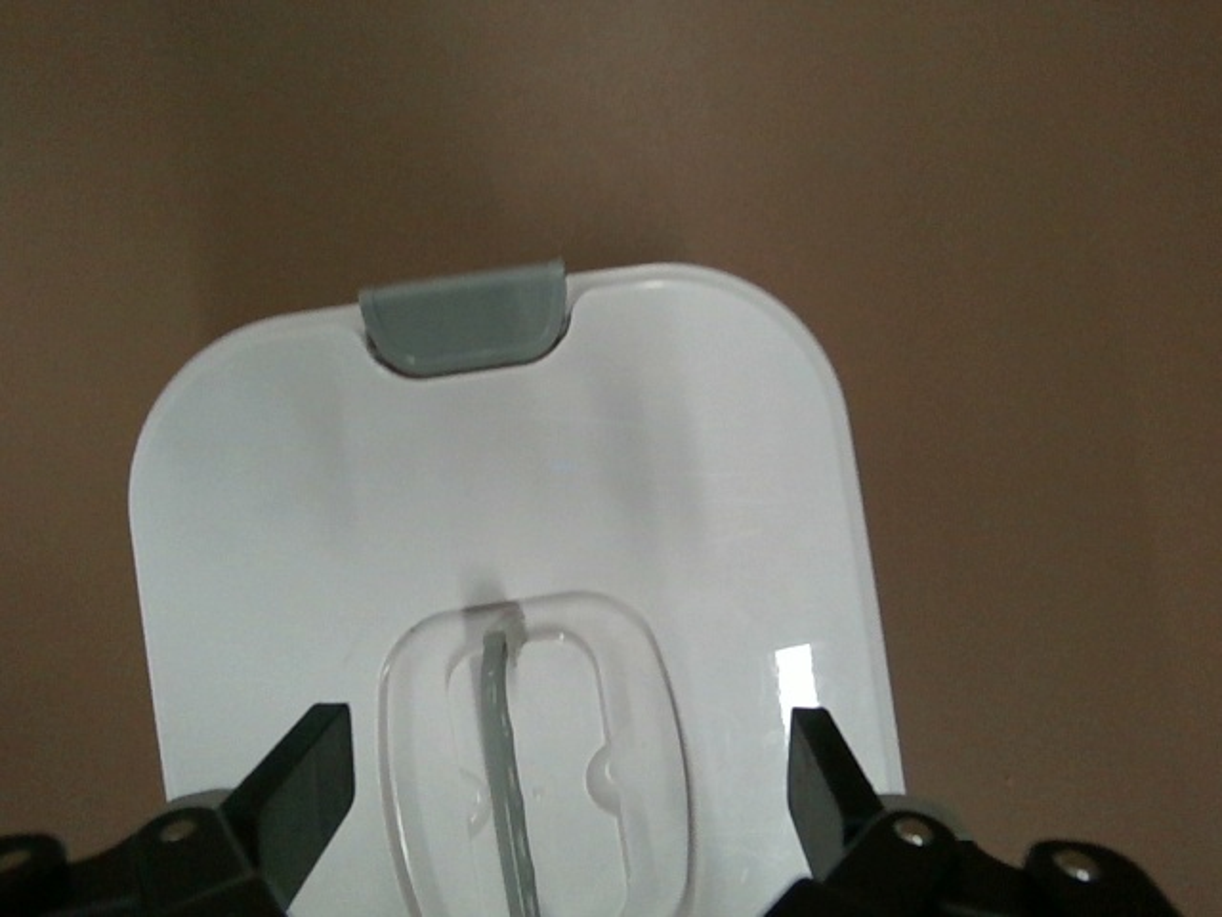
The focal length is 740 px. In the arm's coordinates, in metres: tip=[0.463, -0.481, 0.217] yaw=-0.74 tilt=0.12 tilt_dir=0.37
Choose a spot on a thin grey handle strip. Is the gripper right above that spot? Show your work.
Thin grey handle strip: at (493, 702)
Going straight down, the gripper lands at: (573, 664)
Offset right in the picture ~ -0.026 m
Offset up in the picture ~ -0.012 m
Picture right, in the arm's axes = (cos(yaw), sin(yaw)) = (cos(-0.74), sin(-0.74)) = (0.738, -0.674)
Picture up, in the arm's axes = (-sin(yaw), cos(yaw)) = (0.674, 0.738)
Move = offset right * picture right + offset up * picture up = -0.026 * (0.738, -0.674) + (-0.012) * (0.674, 0.738) = (-0.027, 0.009) m
Goal = tip + move = (0.463, -0.481) + (-0.027, 0.009) = (0.436, -0.472) m
Length of the move = sqrt((-0.027)**2 + 0.009**2) = 0.028 m
Lined up (within 0.02 m)? 0.028 >= 0.02, so no
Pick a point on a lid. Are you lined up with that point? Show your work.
Lid: at (569, 572)
Going straight down, the gripper lands at: (573, 664)
Offset right in the picture ~ -0.001 m
Offset up in the picture ~ 0.029 m
Picture right, in the arm's axes = (cos(yaw), sin(yaw)) = (cos(-0.74), sin(-0.74)) = (0.738, -0.674)
Picture up, in the arm's axes = (-sin(yaw), cos(yaw)) = (0.674, 0.738)
Move = offset right * picture right + offset up * picture up = -0.001 * (0.738, -0.674) + 0.029 * (0.674, 0.738) = (0.019, 0.022) m
Goal = tip + move = (0.463, -0.481) + (0.019, 0.022) = (0.482, -0.459) m
Length of the move = sqrt(0.019**2 + 0.022**2) = 0.029 m
Lined up (within 0.02 m)? 0.029 >= 0.02, so no
